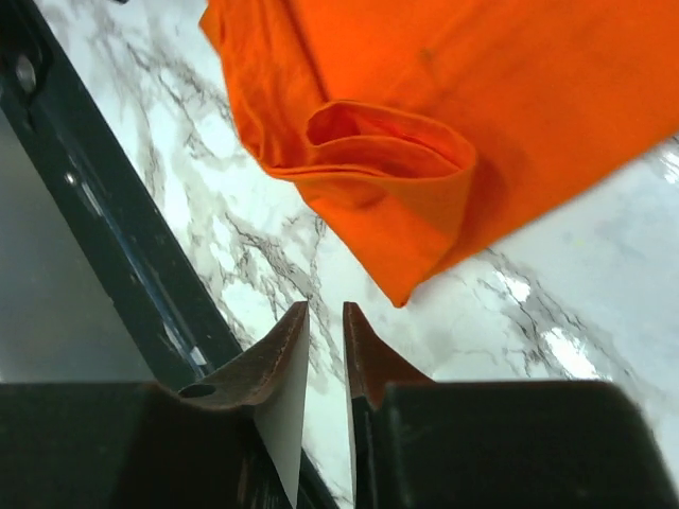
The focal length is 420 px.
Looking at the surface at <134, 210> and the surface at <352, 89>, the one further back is the surface at <134, 210>.
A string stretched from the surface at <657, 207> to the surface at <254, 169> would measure 0.216 m.
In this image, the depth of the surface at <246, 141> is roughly 0.208 m.
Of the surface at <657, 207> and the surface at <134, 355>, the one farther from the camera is the surface at <134, 355>.
